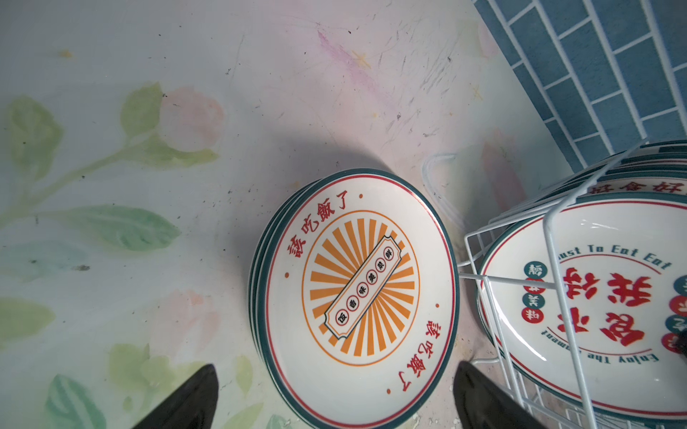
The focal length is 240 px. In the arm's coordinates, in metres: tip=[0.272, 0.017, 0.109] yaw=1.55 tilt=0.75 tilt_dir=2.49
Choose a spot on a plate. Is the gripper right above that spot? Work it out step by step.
Plate: pixel (375, 243)
Where the gripper would land: (283, 334)
Error right in the image ≈ 0.080 m
Error up in the image ≈ 0.056 m
Image right, in the arm's axes = (cos(yaw), sin(yaw)) = (cos(1.55), sin(1.55)) = (0.021, 1.000)
Image up, in the arm's axes = (-sin(yaw), cos(yaw)) = (-1.000, 0.021)
Move = error right * image right + error up * image up = 0.080 * (0.021, 1.000) + 0.056 * (-1.000, 0.021) = (-0.054, 0.081) m
Target = tip + move = (0.272, 0.017) + (-0.054, 0.081) = (0.218, 0.098) m
Length of the move = sqrt((-0.054)^2 + 0.081^2) = 0.097 m
Lined up (within 0.02 m)? 0.097 >= 0.02, so no
